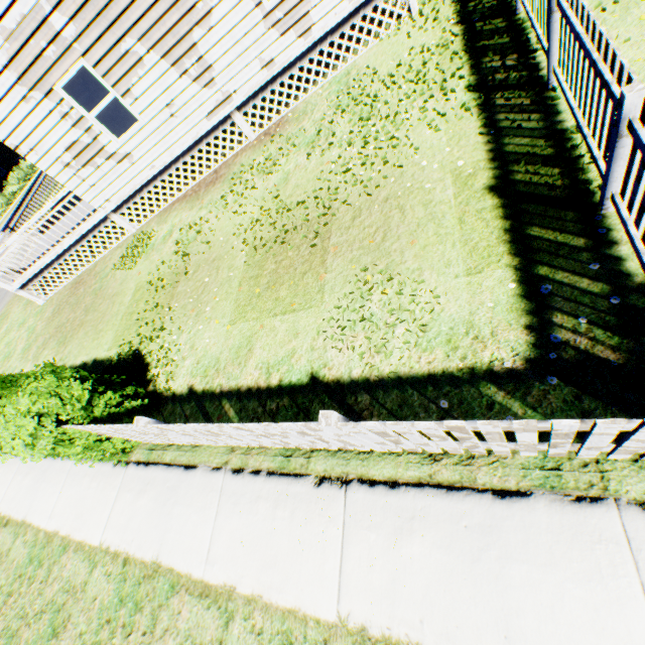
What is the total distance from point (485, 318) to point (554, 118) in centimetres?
313

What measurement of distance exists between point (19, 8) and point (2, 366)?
34.0 ft

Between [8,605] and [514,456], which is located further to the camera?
[8,605]

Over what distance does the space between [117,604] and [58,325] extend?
357 inches

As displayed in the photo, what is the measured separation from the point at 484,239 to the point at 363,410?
2.61 m

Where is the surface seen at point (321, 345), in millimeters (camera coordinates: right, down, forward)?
(-7, 321, 4570)

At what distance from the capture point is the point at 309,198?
6387 mm

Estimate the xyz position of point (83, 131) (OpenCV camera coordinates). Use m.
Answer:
(-6.13, -4.89, 8.26)

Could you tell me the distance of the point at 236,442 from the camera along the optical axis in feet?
13.6

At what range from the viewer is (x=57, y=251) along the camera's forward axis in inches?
414

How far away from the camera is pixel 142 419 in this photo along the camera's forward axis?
3.73 m

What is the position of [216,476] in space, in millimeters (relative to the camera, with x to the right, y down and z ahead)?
(-1423, 2057, 4316)

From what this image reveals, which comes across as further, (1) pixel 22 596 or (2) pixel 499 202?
(1) pixel 22 596

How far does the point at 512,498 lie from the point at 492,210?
11.0 feet

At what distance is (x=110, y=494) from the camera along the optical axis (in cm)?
520

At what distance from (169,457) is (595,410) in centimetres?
529

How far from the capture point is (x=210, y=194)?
9008 mm

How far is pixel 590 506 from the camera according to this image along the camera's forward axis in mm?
2443

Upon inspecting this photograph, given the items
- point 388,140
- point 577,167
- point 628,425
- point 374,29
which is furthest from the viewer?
point 374,29

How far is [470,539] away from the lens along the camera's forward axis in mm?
2705

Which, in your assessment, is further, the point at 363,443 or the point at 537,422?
the point at 363,443

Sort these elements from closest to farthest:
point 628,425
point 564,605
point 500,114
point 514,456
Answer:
point 628,425
point 564,605
point 514,456
point 500,114

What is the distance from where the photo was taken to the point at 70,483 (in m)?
5.89
